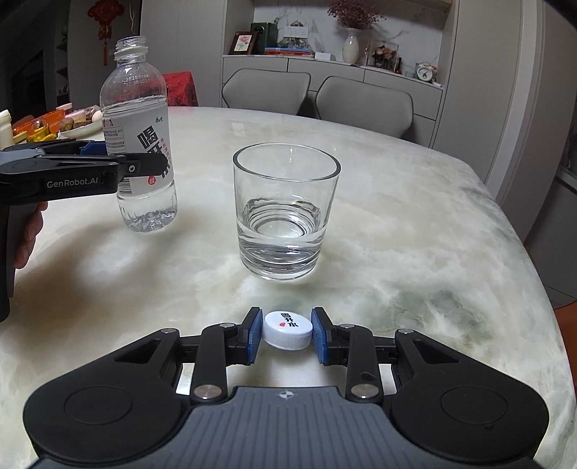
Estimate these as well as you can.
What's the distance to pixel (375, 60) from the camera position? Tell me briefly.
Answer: By my estimate, pixel (375, 60) is 48.4 inches from the camera.
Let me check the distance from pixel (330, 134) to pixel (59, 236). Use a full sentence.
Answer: Measured point to point, pixel (330, 134) and pixel (59, 236) are 21.6 inches apart.
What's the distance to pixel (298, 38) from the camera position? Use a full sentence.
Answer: The estimated depth of pixel (298, 38) from the camera is 53.3 inches.
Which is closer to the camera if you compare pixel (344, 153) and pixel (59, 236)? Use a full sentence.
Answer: Checking pixel (344, 153) against pixel (59, 236), the one with less depth is pixel (59, 236).
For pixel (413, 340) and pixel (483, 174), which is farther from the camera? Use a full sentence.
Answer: Looking at pixel (413, 340) and pixel (483, 174), the one further back is pixel (483, 174).
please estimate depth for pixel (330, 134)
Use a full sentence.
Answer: From the viewpoint of this photo, pixel (330, 134) is 22.1 inches away.
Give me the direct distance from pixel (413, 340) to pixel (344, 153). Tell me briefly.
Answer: The distance from pixel (413, 340) to pixel (344, 153) is 17.0 inches.
